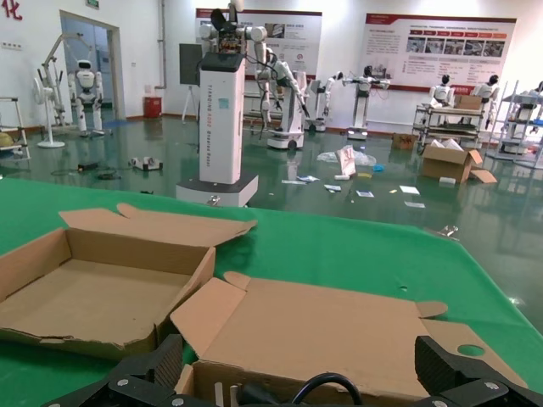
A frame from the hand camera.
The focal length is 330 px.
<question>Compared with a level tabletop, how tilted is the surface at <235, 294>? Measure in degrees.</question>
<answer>32</answer>
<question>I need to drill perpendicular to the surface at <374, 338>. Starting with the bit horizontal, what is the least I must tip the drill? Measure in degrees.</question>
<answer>79</answer>
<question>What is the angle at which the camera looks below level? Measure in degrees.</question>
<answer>20</answer>
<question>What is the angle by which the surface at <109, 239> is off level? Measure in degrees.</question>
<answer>83</answer>
